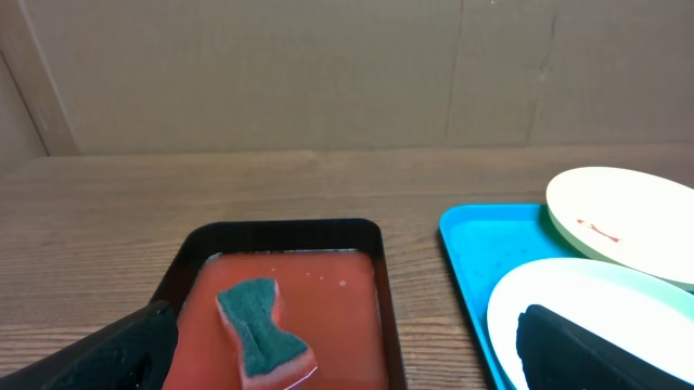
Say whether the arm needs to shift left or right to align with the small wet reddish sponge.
left
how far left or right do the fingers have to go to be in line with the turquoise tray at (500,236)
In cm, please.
right by 16.8 cm
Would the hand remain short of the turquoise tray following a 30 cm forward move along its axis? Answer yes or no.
no
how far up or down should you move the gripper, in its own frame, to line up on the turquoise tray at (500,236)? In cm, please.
down by 13.9 cm
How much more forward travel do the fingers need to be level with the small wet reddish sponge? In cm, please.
8.8 cm
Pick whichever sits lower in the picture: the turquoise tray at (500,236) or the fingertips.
the fingertips
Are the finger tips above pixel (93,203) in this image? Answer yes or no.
no
